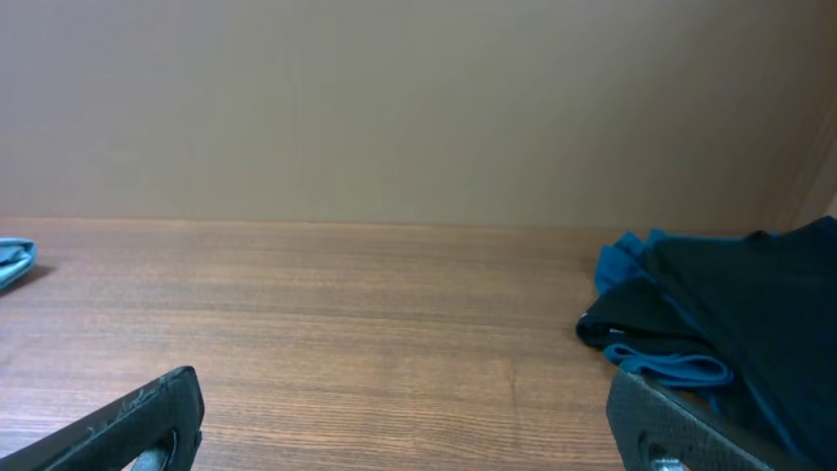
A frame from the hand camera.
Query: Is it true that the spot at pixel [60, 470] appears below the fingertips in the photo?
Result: Yes.
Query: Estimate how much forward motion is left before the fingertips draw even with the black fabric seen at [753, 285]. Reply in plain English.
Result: Measured along the approach axis, the fingertips are short of the black fabric seen at [753, 285] by 26.8 centimetres.
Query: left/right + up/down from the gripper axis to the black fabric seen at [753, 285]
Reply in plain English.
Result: The sideways and vertical offset from the gripper's axis to the black fabric seen at [753, 285] is 31.5 centimetres to the right and 13.6 centimetres down.
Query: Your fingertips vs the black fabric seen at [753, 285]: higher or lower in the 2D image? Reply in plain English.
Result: In the 2D image, the fingertips appear lower than the black fabric seen at [753, 285].
